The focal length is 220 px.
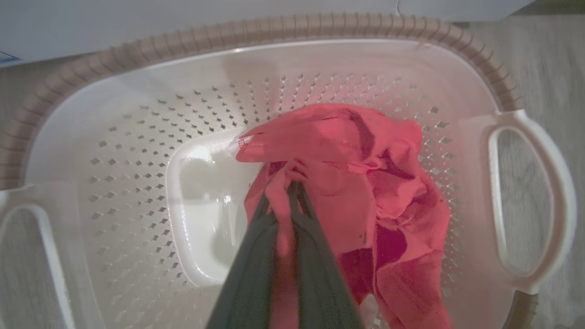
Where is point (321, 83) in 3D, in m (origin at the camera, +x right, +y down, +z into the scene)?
(0.023, -0.056, 0.169)

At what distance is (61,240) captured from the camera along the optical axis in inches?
5.54

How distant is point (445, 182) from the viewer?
17.9cm

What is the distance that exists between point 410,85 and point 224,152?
20.6 centimetres

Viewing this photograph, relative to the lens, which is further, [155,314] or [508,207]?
[508,207]

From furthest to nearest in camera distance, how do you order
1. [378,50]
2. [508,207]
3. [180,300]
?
1. [508,207]
2. [180,300]
3. [378,50]

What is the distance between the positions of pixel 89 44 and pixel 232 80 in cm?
16.4

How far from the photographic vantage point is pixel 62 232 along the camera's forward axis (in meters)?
0.142

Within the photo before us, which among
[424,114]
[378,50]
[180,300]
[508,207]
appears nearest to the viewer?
[378,50]

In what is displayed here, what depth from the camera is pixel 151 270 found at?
223mm

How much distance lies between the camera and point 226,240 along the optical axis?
272mm

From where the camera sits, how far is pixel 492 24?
248mm

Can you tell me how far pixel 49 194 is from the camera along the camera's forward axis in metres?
0.135

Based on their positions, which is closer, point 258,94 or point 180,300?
point 258,94

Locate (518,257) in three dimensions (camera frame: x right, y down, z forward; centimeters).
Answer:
(35.4, 15.3, 32.9)

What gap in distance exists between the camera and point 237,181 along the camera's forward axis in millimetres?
274

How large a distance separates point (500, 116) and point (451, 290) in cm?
13.9

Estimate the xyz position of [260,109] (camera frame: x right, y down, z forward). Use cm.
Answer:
(-2.7, -4.5, 20.6)

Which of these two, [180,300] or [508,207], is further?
[508,207]

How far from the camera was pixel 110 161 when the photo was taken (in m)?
0.179

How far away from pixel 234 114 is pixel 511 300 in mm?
251

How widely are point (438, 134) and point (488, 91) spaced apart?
47 millimetres

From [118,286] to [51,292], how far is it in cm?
5.7
